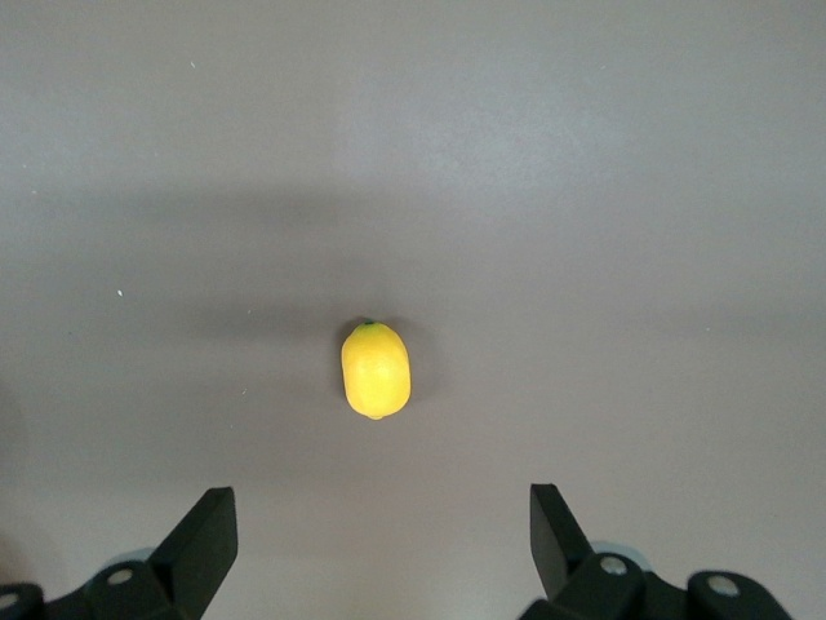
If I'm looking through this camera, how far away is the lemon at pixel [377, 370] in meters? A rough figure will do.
0.43m
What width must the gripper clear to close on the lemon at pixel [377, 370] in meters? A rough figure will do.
0.06m
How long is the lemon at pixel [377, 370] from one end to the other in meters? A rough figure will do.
0.09m
